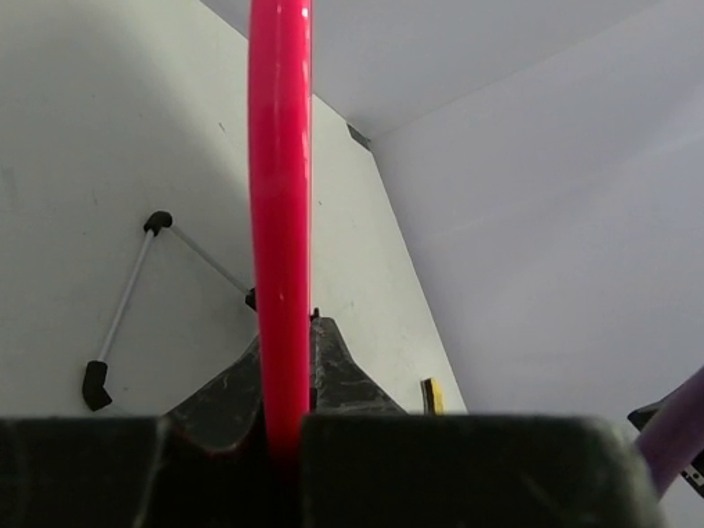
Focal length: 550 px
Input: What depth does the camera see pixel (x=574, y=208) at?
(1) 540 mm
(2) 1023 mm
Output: 2
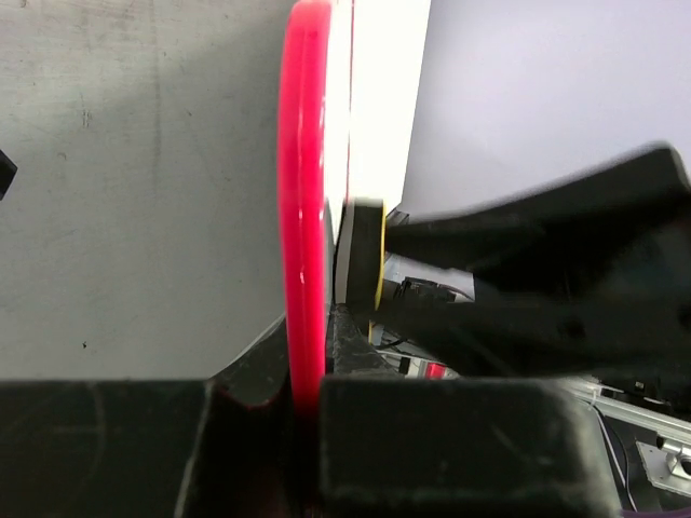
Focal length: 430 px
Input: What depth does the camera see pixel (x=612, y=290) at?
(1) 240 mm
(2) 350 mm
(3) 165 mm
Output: 3
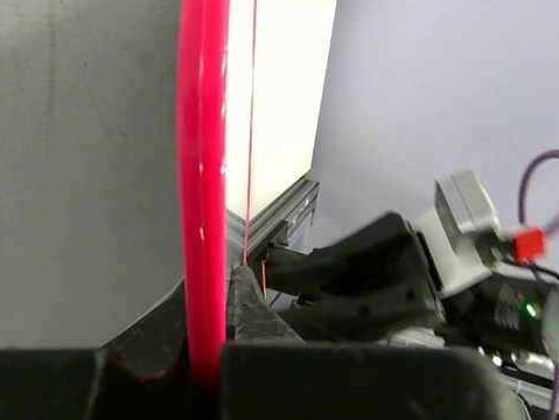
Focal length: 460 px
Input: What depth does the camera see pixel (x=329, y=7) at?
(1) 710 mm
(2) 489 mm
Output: 1
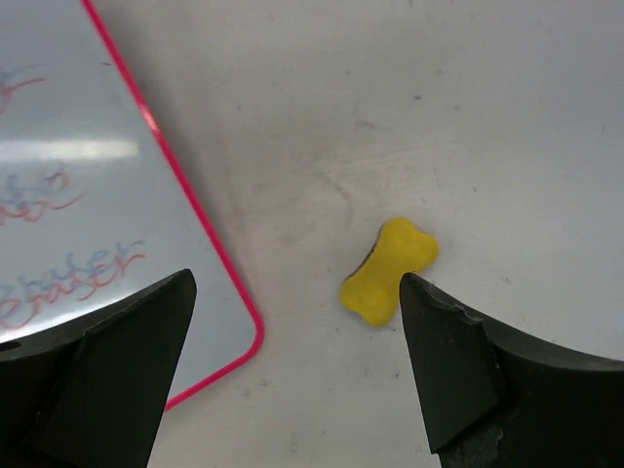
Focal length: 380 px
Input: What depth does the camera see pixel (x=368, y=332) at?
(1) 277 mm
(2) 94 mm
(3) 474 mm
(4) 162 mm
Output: 1
